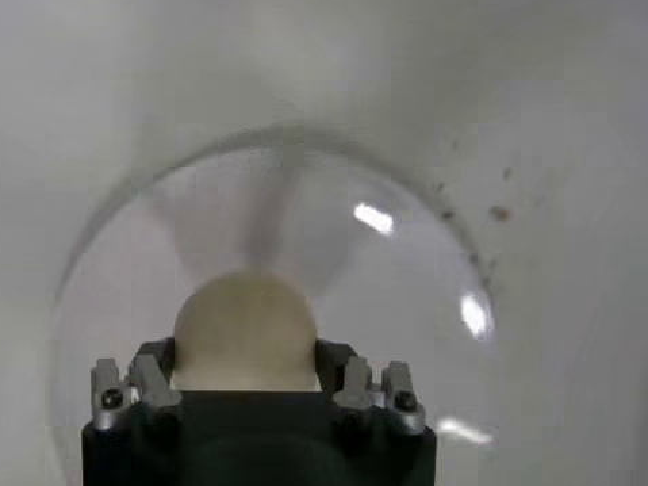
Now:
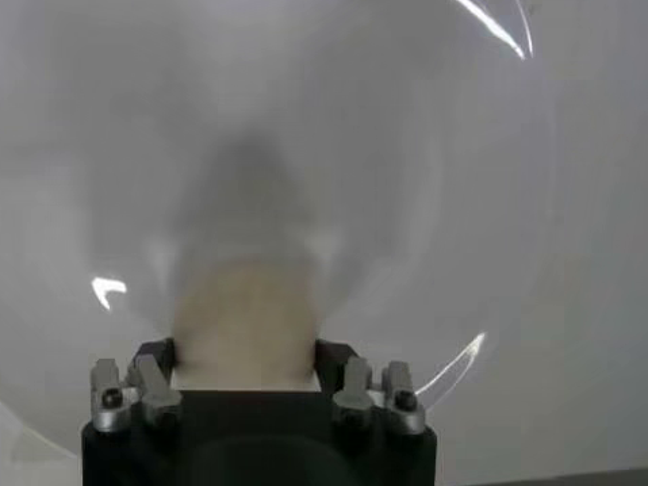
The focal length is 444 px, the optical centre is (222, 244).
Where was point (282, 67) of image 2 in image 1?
[335, 303]
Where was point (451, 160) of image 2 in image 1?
[444, 392]
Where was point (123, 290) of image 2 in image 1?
hidden
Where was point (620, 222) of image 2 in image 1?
[566, 461]
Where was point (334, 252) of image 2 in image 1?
hidden
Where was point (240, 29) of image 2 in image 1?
[312, 273]
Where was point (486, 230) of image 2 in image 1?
[461, 448]
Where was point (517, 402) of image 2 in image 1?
out of view
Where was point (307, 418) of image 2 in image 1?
on the gripper
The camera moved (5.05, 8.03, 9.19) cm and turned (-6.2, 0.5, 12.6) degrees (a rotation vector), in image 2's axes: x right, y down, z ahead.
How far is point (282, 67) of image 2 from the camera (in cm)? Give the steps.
In image 1: (335, 303)
Lens distortion: small
Corrected for the turn = (335, 303) rotated by (6.2, -0.5, -12.6) degrees = (335, 230)
Disparity in y = 230 − 67 = 163 px
Pixels from centre = 230 − 244 = -14 px
Depth = (focal length × move down − pixels from centre × move ahead) ÷ disparity = (444 × 8.03 − (-14) × 9.19) ÷ 163 = (3565.32 − (-128.66)) ÷ 163 = 3693.98 ÷ 163 = 22.7 cm
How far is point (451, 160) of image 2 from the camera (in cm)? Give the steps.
In image 1: (444, 392)
Lens distortion: small
Corrected for the turn = (444, 392) rotated by (6.2, -0.5, -12.6) degrees = (455, 291)
Disparity in y = 291 − 160 = 131 px
Pixels from centre = 291 − 244 = 47 px
Depth = (focal length × move down − pixels from centre × move ahead) ÷ disparity = (444 × 8.03 − 47 × 9.19) ÷ 131 = (3565.32 − 431.93) ÷ 131 = 3133.39 ÷ 131 = 23.9 cm
